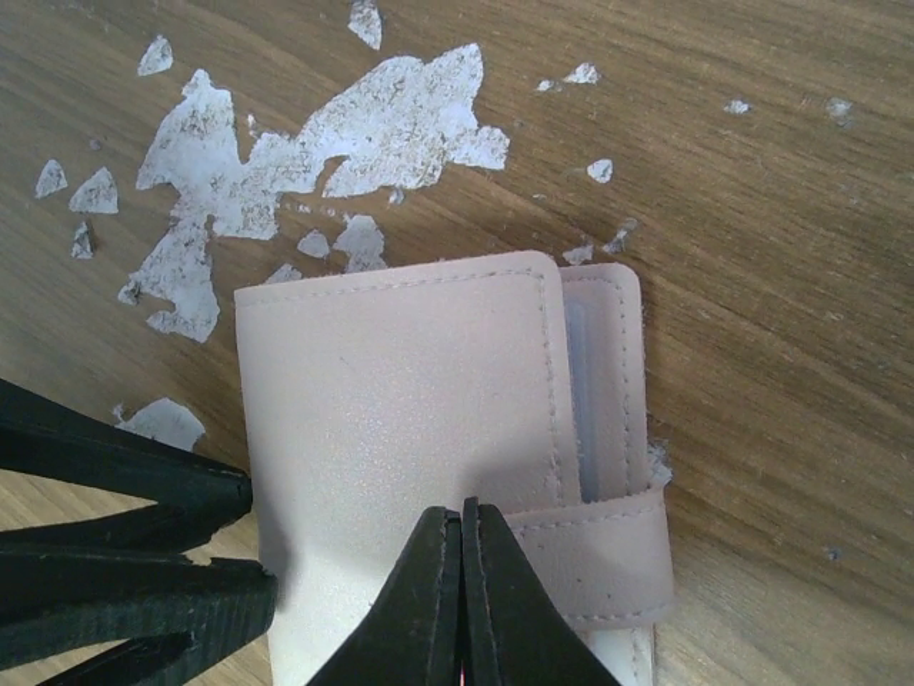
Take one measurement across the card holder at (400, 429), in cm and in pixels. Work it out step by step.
True span ≈ 7.8 cm
Edge pixels: (255, 503), (650, 461)
Span in the image = sqrt((650 - 255)^2 + (503 - 461)^2) = 397 px
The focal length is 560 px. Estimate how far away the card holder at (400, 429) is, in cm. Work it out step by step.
Depth = focal length * true span / span in the image = 560 * 7.8 / 397 = 11.0 cm
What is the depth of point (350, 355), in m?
0.101
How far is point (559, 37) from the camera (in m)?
0.104
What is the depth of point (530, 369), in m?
0.093
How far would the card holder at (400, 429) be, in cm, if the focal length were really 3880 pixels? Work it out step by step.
Depth = focal length * true span / span in the image = 3880 * 7.8 / 397 = 76.2 cm
